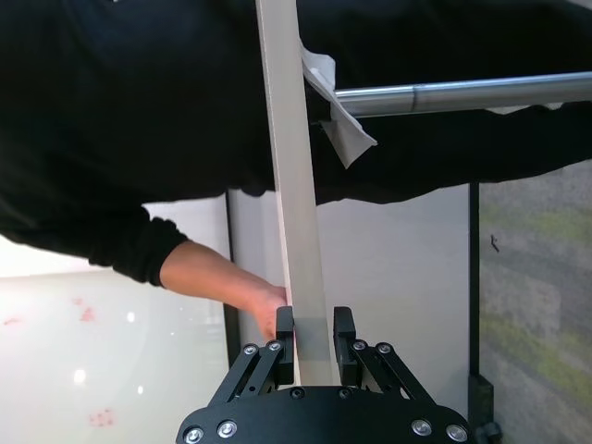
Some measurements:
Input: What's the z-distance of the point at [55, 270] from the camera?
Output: 1.30 m.
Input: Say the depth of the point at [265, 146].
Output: 0.56 m.
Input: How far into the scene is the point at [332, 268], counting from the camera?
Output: 1.44 m.
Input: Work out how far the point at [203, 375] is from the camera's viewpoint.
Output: 1.41 m.
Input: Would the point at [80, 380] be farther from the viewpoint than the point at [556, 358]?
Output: Yes.
